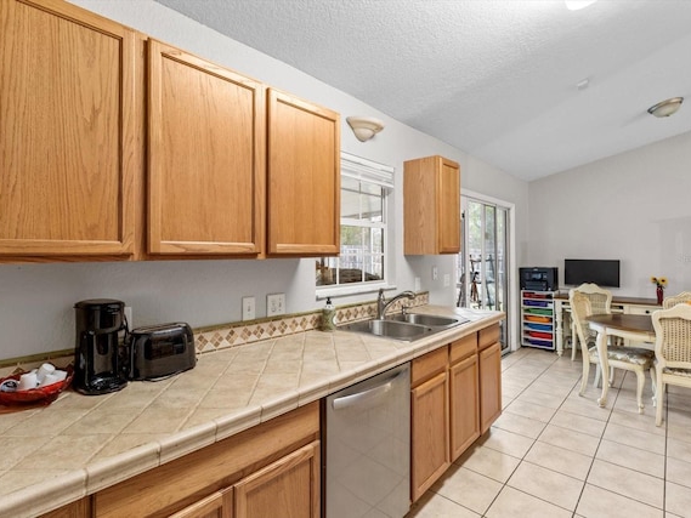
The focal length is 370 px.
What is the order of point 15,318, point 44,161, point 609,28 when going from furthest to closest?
point 609,28
point 15,318
point 44,161

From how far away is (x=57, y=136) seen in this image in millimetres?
1020

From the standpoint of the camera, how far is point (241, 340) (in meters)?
1.79

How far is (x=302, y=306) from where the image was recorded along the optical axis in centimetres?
213

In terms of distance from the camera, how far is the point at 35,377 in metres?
1.08

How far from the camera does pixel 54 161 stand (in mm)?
1013

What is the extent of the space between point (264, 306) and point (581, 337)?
341cm

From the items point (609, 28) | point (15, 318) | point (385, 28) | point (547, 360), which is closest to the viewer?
point (15, 318)

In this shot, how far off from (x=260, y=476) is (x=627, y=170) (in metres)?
5.82

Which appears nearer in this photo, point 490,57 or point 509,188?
point 490,57

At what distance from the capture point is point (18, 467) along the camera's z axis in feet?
2.53

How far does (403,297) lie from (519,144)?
2.50 m

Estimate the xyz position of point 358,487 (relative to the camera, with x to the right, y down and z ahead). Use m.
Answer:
(0.05, 0.92, 1.49)

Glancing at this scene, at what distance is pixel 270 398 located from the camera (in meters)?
1.15

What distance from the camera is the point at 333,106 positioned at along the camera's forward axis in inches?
91.3

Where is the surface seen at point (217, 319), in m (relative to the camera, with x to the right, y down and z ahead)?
(-0.61, 0.29, 1.73)

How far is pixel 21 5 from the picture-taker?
0.96m

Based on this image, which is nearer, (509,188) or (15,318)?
(15,318)

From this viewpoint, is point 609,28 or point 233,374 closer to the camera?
point 233,374

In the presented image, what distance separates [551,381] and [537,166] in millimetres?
2756

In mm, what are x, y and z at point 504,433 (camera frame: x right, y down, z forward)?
(1183, 1305, 2777)

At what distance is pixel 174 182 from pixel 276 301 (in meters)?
0.90

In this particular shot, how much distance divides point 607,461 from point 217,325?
8.51 feet
